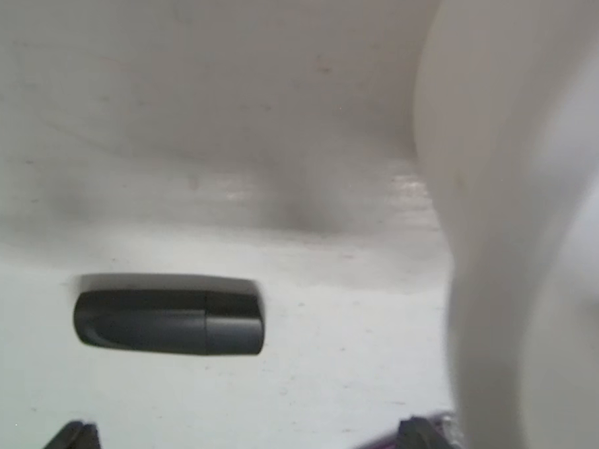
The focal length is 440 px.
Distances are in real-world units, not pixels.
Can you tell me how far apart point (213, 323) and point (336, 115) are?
0.061 meters

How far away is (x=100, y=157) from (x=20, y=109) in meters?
0.020

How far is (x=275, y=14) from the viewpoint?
86mm

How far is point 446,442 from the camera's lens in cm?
9.0

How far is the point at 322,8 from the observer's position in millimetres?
86

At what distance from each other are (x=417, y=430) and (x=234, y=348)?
0.169ft

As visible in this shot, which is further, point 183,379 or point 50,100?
point 183,379

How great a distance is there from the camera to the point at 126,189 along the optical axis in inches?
4.13

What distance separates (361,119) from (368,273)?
0.131 feet

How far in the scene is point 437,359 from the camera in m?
0.137

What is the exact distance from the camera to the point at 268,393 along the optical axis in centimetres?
14.3

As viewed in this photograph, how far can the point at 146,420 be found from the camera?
150mm

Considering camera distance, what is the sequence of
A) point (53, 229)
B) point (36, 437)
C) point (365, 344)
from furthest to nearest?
point (36, 437)
point (365, 344)
point (53, 229)

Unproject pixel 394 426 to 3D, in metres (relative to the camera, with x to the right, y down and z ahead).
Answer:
(0.029, 0.060, 0.152)

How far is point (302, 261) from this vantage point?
117 millimetres

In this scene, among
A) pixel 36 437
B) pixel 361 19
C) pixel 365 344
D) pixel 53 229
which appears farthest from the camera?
pixel 36 437

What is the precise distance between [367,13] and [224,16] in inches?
1.11

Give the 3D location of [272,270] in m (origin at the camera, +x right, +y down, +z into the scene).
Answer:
(-0.008, 0.011, 0.119)

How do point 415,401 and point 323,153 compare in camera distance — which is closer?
point 323,153

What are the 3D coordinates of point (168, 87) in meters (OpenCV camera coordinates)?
(-0.029, -0.028, 0.092)

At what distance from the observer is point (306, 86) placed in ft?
0.307

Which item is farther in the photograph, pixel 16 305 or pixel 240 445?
pixel 240 445

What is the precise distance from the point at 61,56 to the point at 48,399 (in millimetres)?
110
